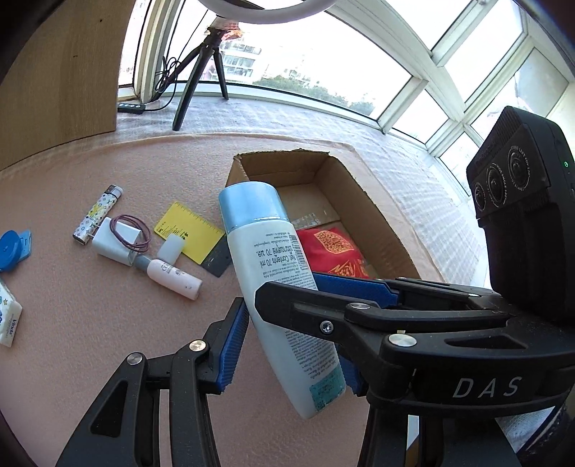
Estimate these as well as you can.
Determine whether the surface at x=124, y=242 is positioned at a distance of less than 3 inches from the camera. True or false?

False

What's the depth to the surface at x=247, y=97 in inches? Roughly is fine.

18 inches

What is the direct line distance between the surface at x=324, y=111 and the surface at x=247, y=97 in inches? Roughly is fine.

11 inches

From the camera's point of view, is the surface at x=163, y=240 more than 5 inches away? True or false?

True

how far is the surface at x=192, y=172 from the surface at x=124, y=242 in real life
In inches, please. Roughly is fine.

6 inches

